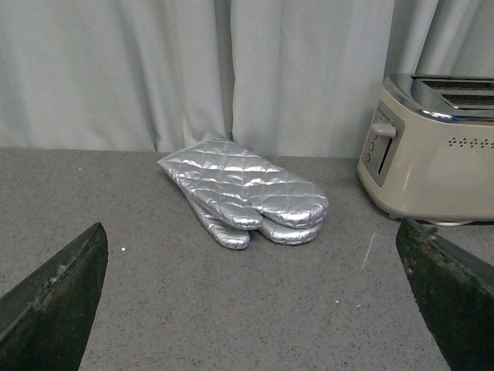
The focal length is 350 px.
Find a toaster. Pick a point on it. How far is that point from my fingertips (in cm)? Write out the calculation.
Where the fingertips would meet: pixel (250, 230), depth ≈ 10.2 cm
Toaster: pixel (425, 166), depth ≈ 46.6 cm
Ahead = object depth − fingertip depth = 46.6 − 10.2 = 36.4 cm
Right of the fingertips ≈ 27.4 cm
Down from the fingertips ≈ -1.9 cm
Distance = √(ahead² + right² + down²) = √(36.4² + 27.4² + (-1.9)²) = 45.6 cm
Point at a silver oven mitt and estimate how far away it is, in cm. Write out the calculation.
Position in the image: (231, 187)
Edge pixels: (162, 159), (313, 238)
Apparent span = √((313 − 162)² + (238 − 159)²) = 170 px
Actual span ≈ 27.8 cm
Distance from the camera = focal length × actual span ÷ apparent span = 350 × 27.8 ÷ 170 = 57.2 cm
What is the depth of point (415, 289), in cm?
9.0
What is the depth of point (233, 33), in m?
0.544
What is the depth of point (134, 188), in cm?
58.5
